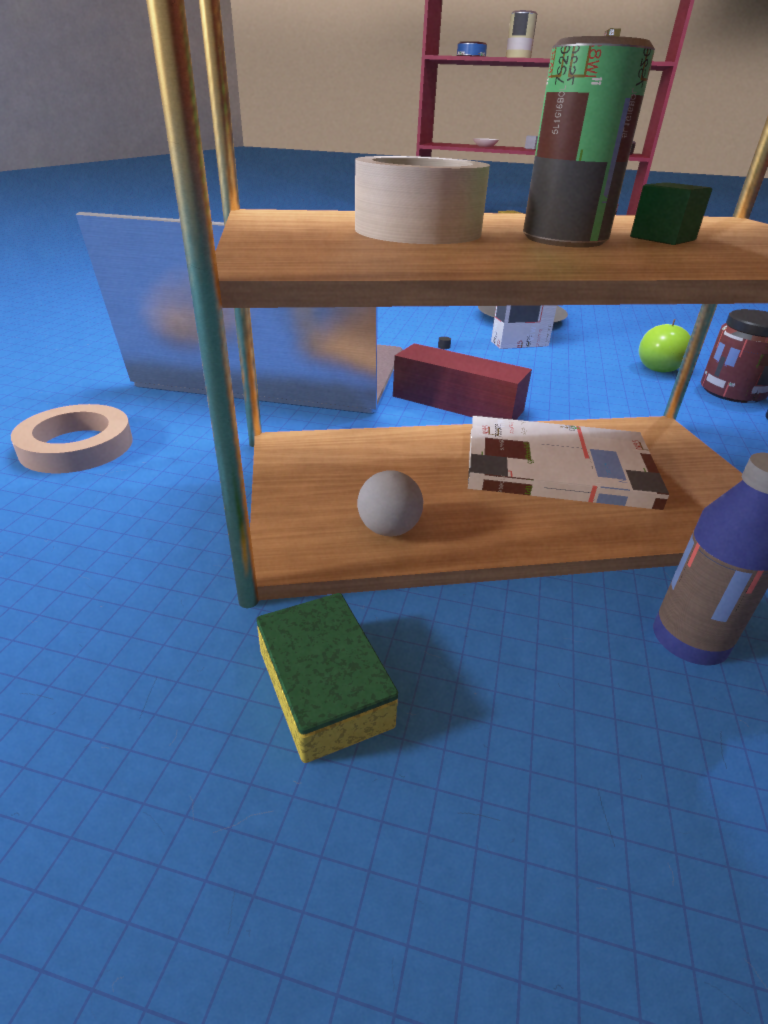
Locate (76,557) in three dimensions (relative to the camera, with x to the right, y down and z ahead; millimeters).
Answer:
(-261, 39, 487)

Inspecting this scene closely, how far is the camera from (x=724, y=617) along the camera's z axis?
38.8cm

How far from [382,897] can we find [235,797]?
0.318 feet

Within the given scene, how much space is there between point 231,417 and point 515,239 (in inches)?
10.49

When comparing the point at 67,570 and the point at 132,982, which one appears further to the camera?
the point at 67,570

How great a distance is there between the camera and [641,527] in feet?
1.730

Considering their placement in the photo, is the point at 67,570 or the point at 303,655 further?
the point at 67,570

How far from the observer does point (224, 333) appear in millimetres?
328

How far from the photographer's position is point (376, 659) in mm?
364

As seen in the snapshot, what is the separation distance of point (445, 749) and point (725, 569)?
0.214 meters

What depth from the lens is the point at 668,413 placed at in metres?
0.719

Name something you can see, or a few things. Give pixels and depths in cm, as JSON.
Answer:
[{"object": "block", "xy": [460, 382], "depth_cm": 71.9}]

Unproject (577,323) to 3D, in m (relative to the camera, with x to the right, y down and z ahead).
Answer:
(0.365, -0.356, 1.081)

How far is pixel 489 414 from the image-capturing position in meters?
0.721

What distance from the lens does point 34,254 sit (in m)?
1.376

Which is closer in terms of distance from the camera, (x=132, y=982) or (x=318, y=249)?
(x=132, y=982)

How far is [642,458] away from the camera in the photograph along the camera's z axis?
0.596 m

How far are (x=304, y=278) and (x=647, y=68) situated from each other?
0.273 m
